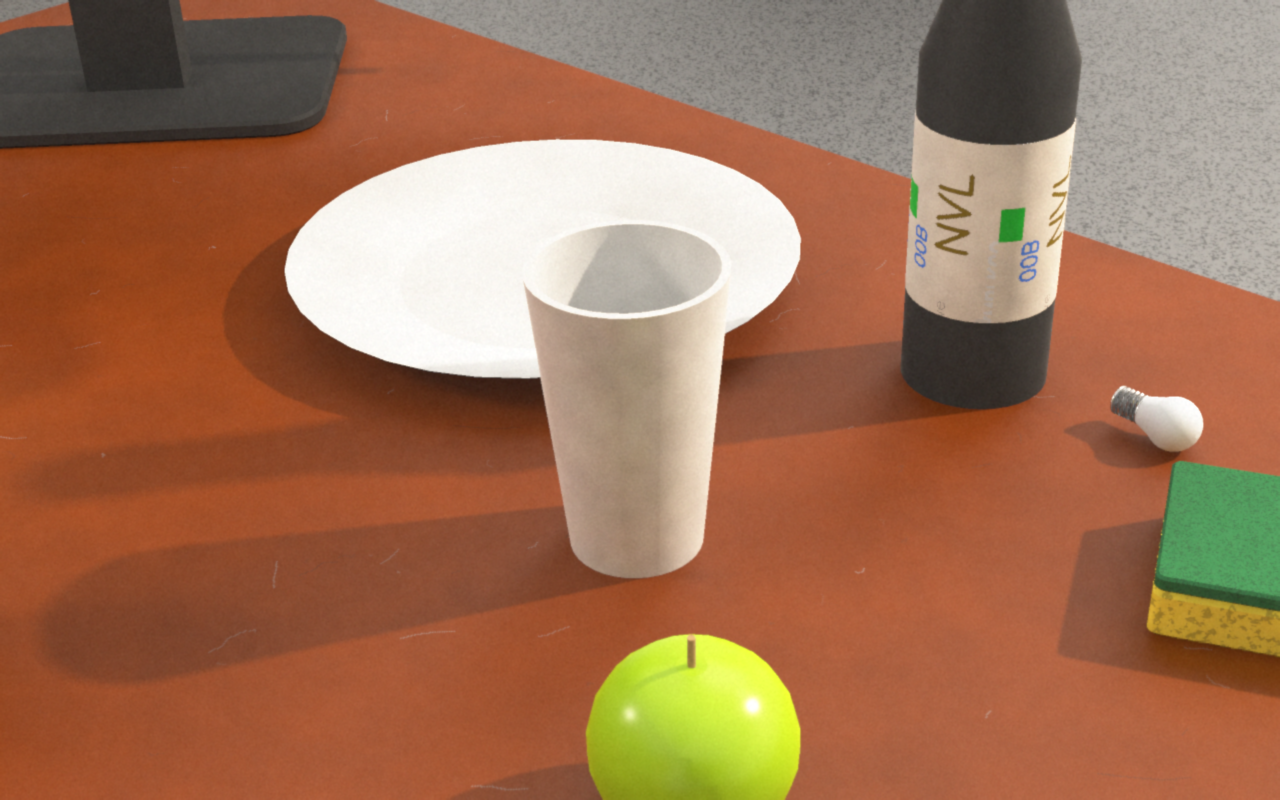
quick q: the cup at column 631, row 385 farther from cam than the bulb at column 1160, row 418?
no
please estimate depth for pixel column 1046, row 404
(in millimetres)
around 698 mm
What distance separates the plate at column 474, row 231 from the camera (millimetres)?
around 836 mm
Can you measure the cup at column 631, row 385 to the plate at column 474, row 231 (millimetres)?
around 298 mm
Pixel column 162, row 110 or pixel column 674, row 321, which one's closer?
pixel column 674, row 321
what is distance of pixel column 37, row 165 to the camera
(in millimetres)
around 927 mm
